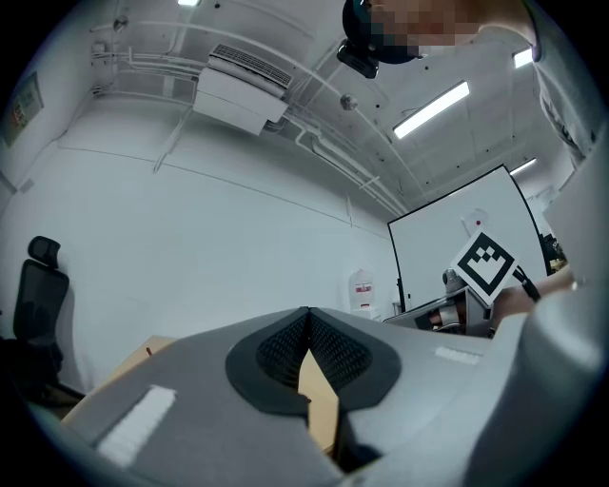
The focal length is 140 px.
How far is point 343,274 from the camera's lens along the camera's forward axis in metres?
1.760

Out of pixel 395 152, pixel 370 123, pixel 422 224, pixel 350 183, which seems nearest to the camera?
pixel 422 224

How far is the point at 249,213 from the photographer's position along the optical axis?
123.9 cm

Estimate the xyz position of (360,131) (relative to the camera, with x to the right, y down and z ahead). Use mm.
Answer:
(962, -1927, 2059)

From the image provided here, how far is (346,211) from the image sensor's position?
224.6 cm

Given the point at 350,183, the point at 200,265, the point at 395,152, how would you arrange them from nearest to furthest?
the point at 200,265, the point at 395,152, the point at 350,183

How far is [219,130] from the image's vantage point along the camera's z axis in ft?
4.127

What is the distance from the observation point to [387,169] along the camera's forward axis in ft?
9.611

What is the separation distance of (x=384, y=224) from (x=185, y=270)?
12.167 feet

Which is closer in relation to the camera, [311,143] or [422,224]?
[422,224]

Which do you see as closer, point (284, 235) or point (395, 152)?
point (284, 235)

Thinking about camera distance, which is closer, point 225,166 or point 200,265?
point 200,265

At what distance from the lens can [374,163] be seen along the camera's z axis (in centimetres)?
268.8

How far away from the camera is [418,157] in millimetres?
2500

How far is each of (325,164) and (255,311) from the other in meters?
2.449

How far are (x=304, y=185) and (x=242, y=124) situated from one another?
40.74 inches

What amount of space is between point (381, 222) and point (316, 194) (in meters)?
2.009

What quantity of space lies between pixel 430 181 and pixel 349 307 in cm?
427.4

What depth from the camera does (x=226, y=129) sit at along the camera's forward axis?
1.326m

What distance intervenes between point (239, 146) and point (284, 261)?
54.17 inches

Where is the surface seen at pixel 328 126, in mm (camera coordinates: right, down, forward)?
(311, -1524, 1576)

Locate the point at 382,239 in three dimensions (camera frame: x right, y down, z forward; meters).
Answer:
(1.634, -0.050, 2.836)

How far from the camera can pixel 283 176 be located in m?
1.628
